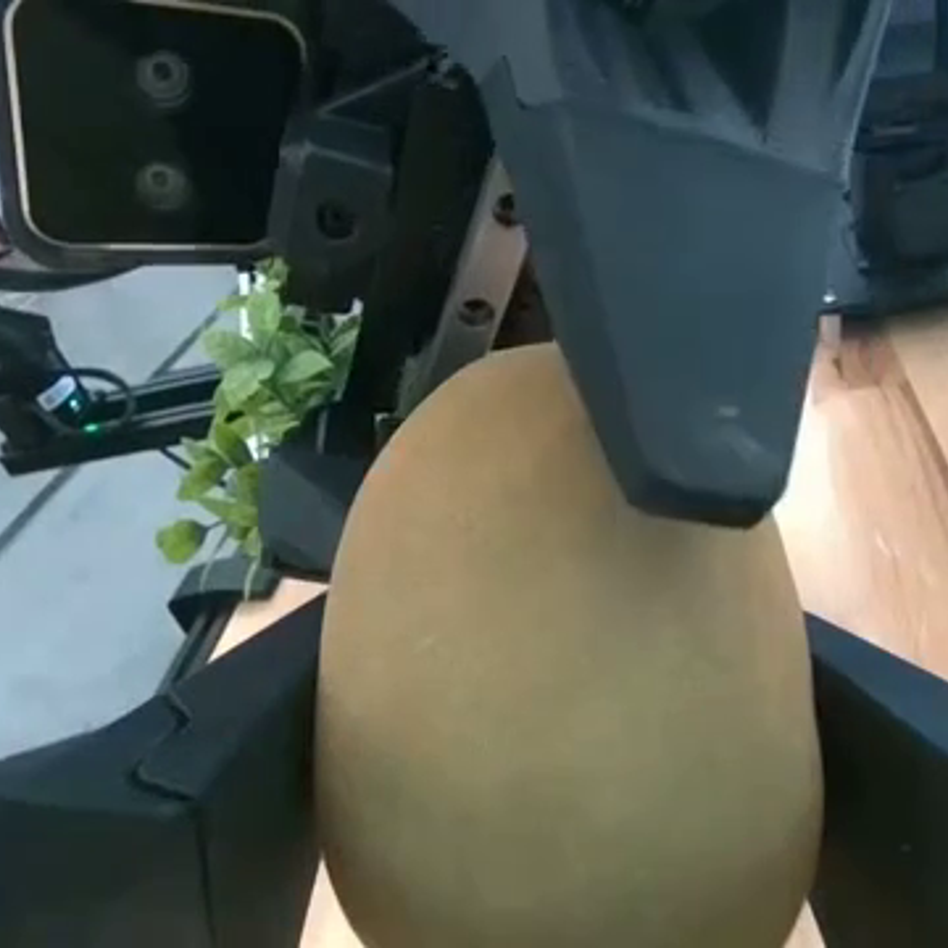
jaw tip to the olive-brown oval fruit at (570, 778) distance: 4.0 centimetres
